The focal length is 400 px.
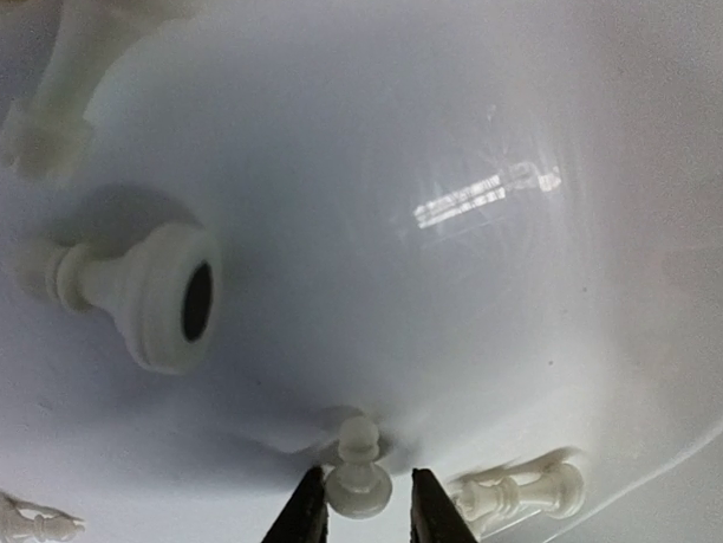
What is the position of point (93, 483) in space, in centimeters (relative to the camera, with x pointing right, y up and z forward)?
(-7.4, -5.8, 8.2)

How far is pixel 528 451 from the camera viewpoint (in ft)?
0.332

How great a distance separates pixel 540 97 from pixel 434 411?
0.064 metres

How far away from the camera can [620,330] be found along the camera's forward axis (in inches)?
3.09

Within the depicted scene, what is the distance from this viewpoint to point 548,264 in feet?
0.215

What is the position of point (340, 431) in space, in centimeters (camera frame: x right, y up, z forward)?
(-0.4, -3.4, 8.0)

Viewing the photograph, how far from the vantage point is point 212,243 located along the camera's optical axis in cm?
5.2

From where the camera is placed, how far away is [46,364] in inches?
2.36

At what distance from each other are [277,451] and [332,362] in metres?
0.030

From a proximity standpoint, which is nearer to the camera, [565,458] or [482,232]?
[482,232]

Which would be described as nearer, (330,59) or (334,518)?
(330,59)

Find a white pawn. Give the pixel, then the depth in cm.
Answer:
(358, 479), 7.9 cm

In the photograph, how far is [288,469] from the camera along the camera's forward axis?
86mm

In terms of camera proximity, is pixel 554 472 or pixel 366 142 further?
pixel 554 472

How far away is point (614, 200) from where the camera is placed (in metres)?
0.060

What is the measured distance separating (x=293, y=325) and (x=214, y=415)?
0.028 meters

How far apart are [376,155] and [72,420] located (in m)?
0.084

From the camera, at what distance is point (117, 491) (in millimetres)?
85
